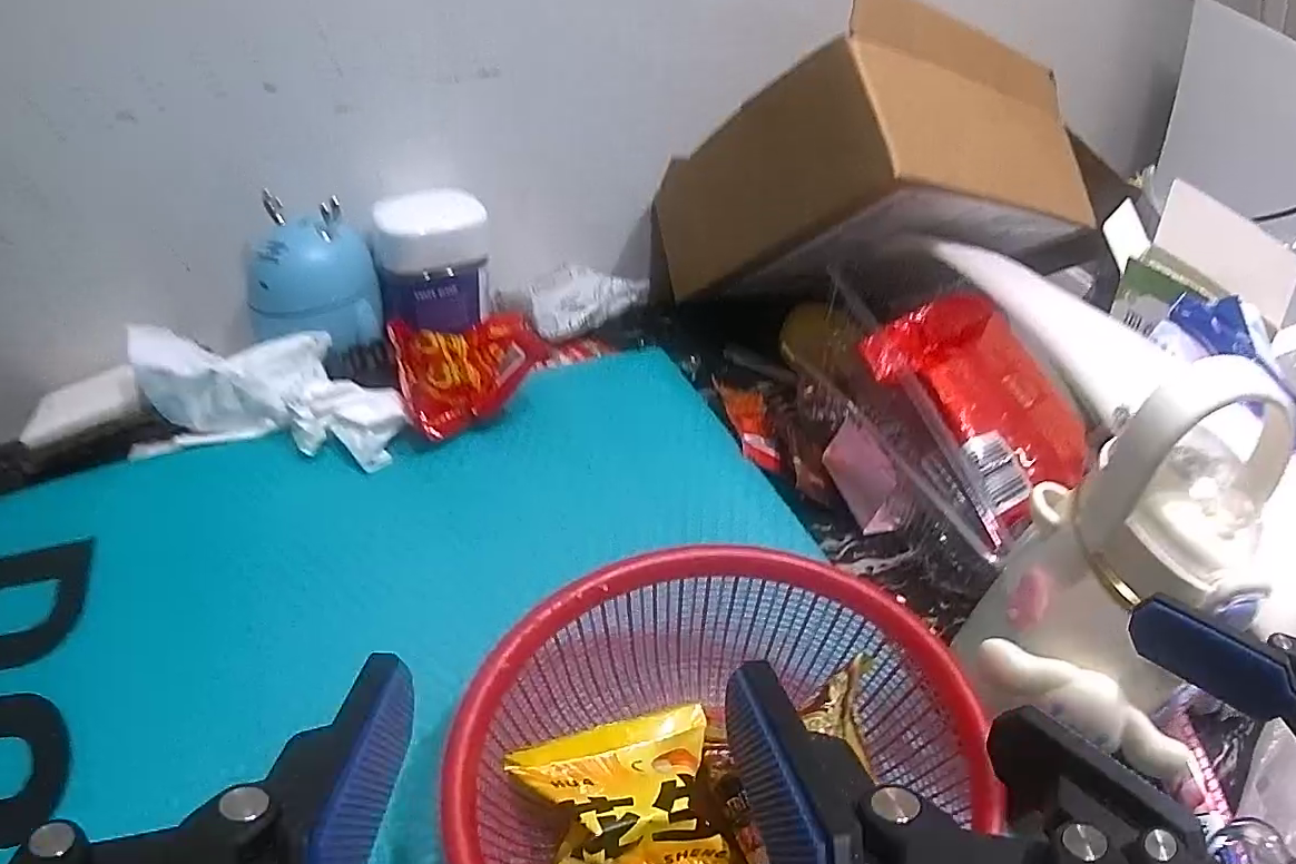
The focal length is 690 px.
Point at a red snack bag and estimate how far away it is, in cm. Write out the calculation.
Location: (457, 382)
Opposite edges: (399, 384), (548, 351)
Apparent size = sqrt((548 - 399)^2 + (384 - 351)^2) = 153 px
Physical size: about 8.5 cm
Depth = focal length * physical size / apparent size = 690 * 8.5 / 153 = 38.3 cm
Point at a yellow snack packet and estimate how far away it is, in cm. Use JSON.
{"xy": [630, 789], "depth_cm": 20.5}
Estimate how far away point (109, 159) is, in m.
0.318
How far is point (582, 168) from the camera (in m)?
0.446
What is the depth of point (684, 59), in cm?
40.9
